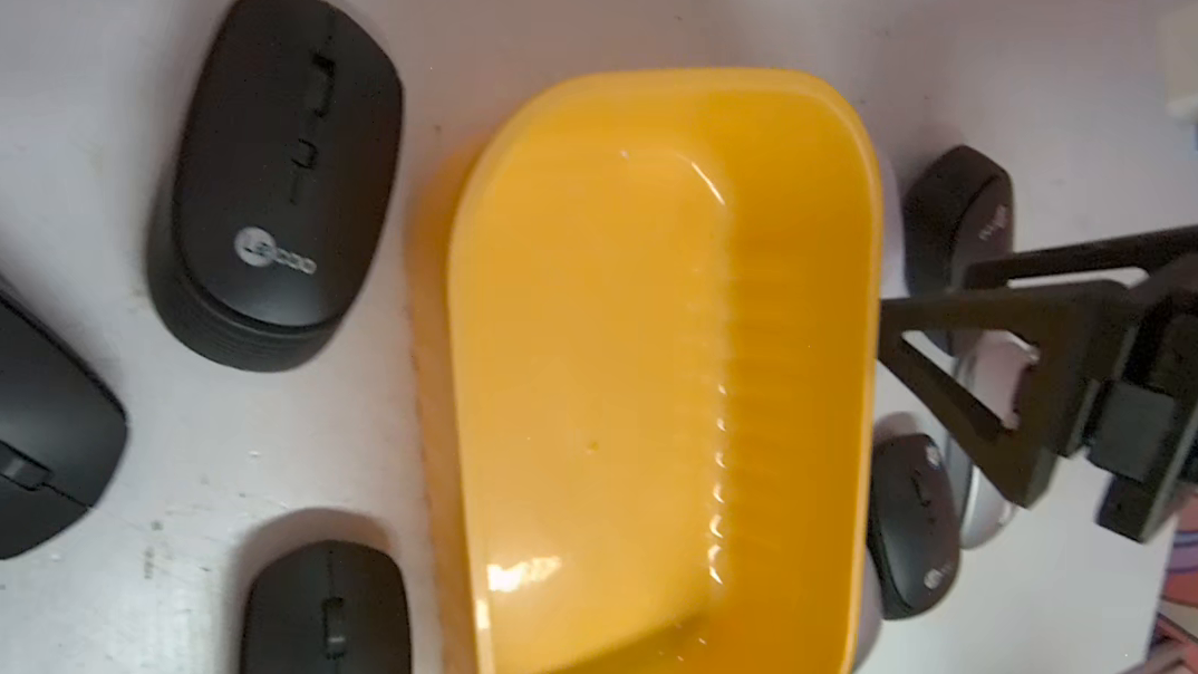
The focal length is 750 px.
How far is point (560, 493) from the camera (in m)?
0.294
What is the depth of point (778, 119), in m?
0.250
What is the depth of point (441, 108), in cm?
24.3
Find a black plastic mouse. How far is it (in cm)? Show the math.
Position in the image: (915, 551)
Endpoints: (893, 438), (928, 608)
Size in pixels = √((928 - 893)² + (608 - 438)²) = 174 px
True size ≈ 8.5 cm
Distance = focal length × true size / size in pixels = 750 × 8.5 / 174 = 36.6 cm
